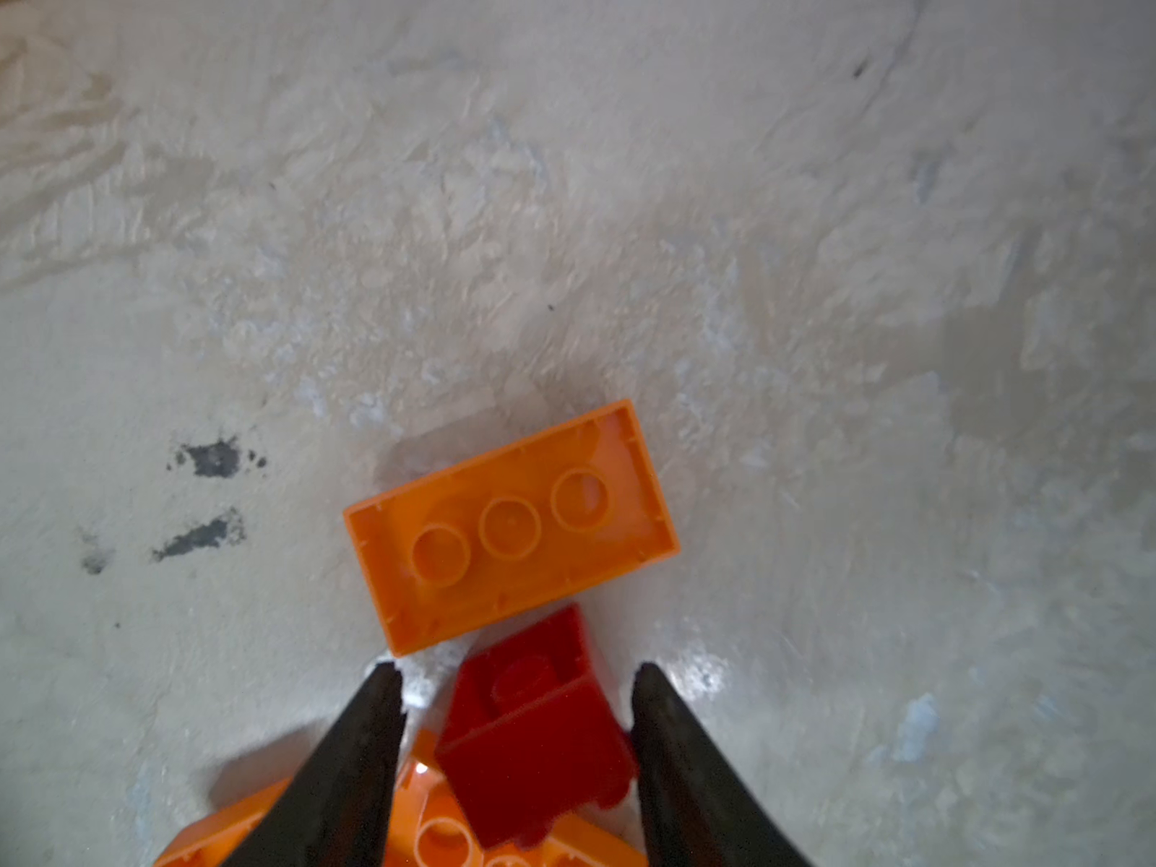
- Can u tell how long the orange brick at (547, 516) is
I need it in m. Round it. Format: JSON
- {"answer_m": 0.06}
